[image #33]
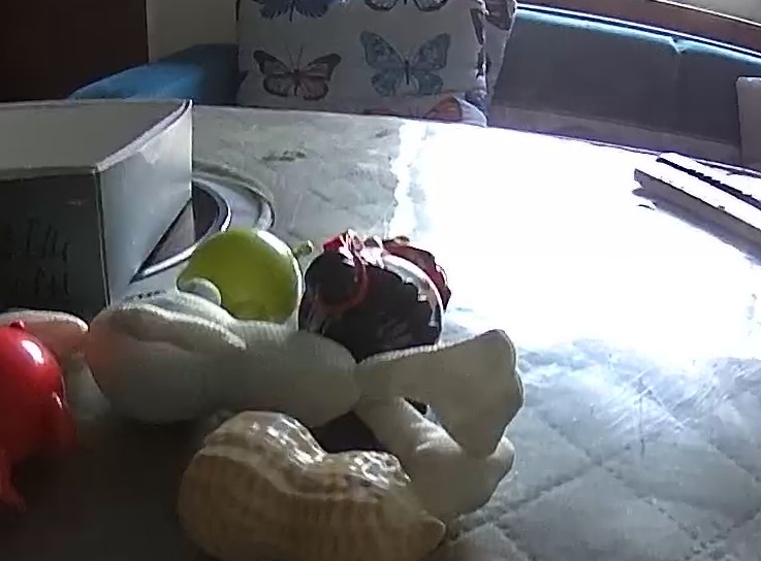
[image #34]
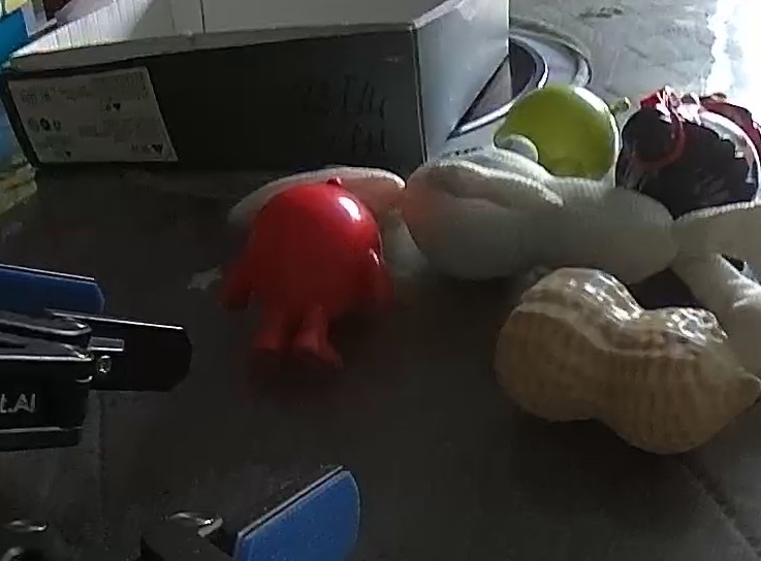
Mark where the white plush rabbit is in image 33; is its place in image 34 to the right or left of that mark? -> Right.
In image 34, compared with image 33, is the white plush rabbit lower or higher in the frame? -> Higher.
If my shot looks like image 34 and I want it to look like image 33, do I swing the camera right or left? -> Right.
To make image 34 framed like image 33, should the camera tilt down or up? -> Up.
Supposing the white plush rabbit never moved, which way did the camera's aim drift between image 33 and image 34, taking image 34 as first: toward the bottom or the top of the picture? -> The top.
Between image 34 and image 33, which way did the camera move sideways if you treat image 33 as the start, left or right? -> Left.
